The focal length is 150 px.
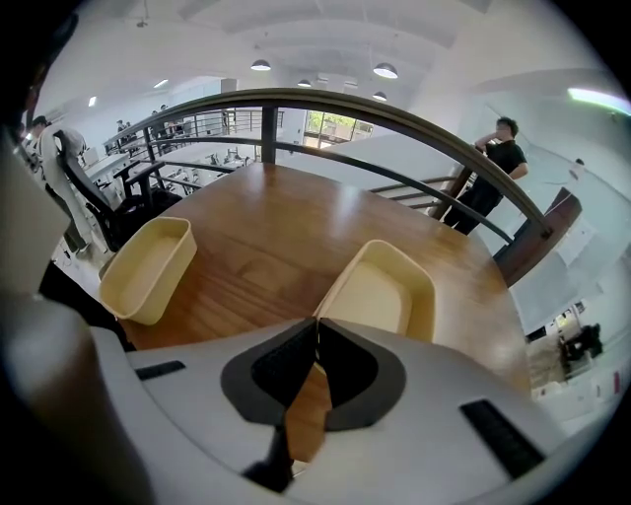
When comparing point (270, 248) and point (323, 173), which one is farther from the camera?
point (323, 173)

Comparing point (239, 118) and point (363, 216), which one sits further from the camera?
point (239, 118)

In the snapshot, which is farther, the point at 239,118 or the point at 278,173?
the point at 239,118

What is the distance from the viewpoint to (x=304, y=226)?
294mm

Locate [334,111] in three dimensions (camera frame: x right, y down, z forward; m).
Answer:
(0.059, -0.497, 0.432)

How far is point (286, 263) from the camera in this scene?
8.90 inches

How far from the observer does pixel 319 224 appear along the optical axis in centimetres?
30.6

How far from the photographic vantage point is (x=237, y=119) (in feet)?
13.301

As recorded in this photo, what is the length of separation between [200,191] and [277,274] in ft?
1.106

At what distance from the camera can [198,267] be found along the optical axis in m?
0.190

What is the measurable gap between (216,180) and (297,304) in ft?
1.440

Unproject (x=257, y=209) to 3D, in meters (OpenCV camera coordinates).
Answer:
(-0.132, -0.083, 0.306)

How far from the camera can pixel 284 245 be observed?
0.251 m

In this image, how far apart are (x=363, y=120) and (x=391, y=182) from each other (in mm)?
1769

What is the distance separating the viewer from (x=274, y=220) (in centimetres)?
29.1

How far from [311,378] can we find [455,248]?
49.7 cm

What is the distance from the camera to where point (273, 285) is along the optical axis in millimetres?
198

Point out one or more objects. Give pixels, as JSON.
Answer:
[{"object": "dark railing", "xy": [324, 104]}, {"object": "office chair", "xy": [88, 187]}]
